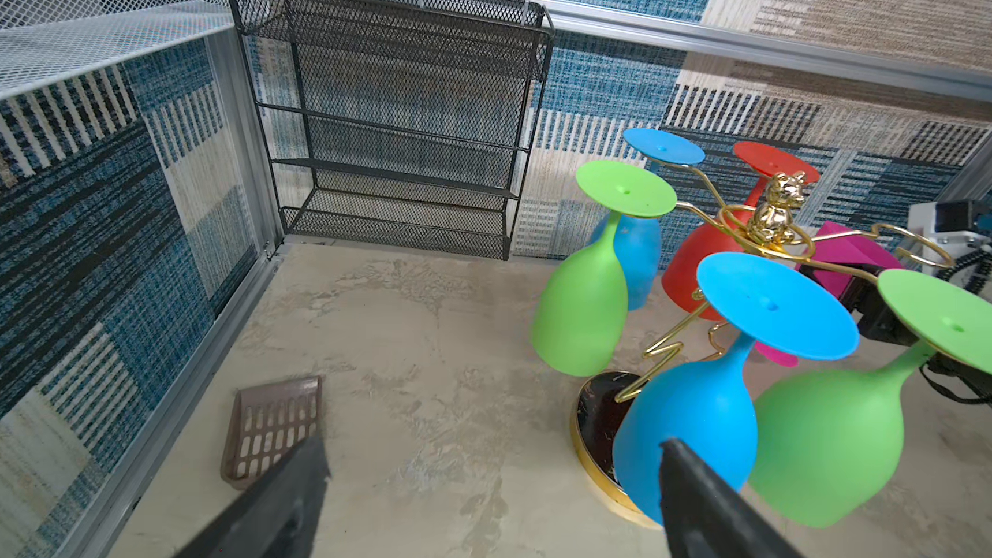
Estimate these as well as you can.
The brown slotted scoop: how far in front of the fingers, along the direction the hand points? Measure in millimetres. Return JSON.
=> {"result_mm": 244}
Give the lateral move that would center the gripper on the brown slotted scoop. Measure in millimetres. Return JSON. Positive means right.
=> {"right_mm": -231}
